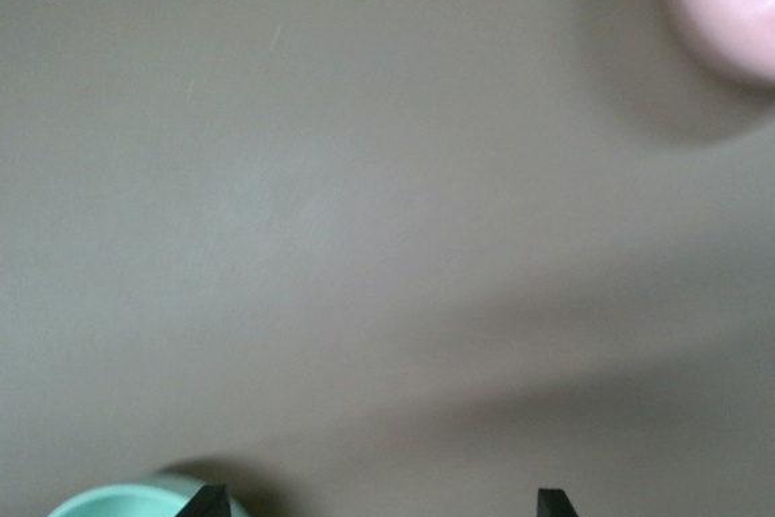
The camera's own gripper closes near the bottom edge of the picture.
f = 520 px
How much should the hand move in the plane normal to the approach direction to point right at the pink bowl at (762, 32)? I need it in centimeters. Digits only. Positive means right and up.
(18.4, 18.8)
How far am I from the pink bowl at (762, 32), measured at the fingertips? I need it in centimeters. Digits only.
28.9
